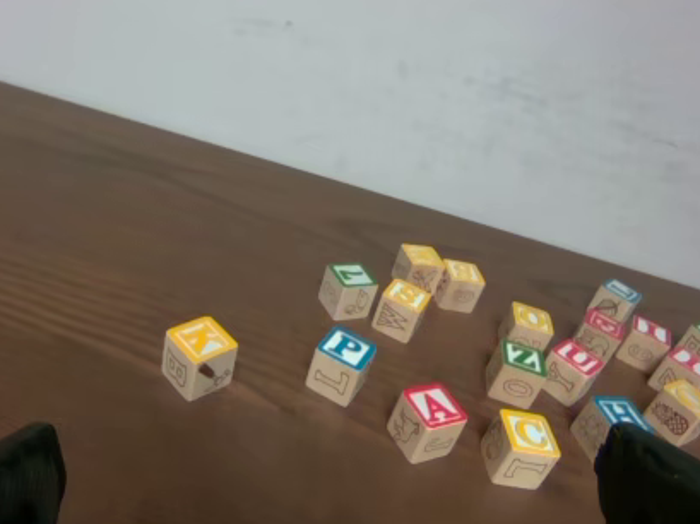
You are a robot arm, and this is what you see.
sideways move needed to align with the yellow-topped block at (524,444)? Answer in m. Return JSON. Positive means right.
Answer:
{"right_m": 0.110}
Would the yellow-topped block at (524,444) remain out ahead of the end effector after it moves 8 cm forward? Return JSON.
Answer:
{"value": true}
